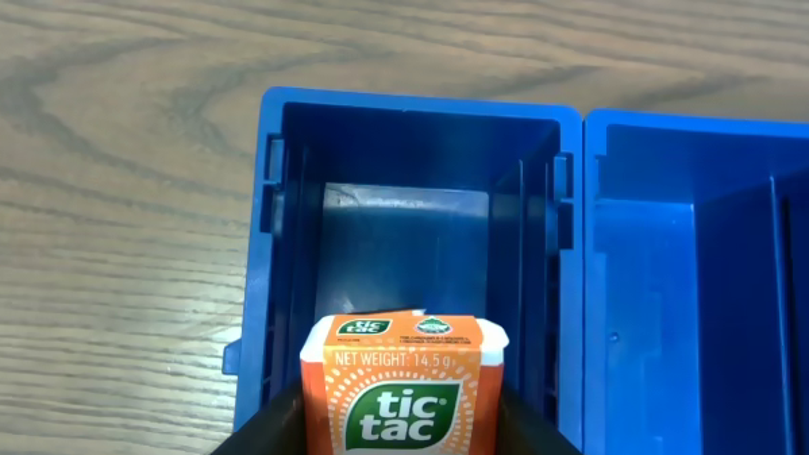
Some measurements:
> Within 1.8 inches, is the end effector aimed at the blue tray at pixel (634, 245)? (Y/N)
N.
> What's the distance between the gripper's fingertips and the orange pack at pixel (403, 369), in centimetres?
2.7 centimetres.
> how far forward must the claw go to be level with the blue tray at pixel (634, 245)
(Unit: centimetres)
12.1 centimetres.
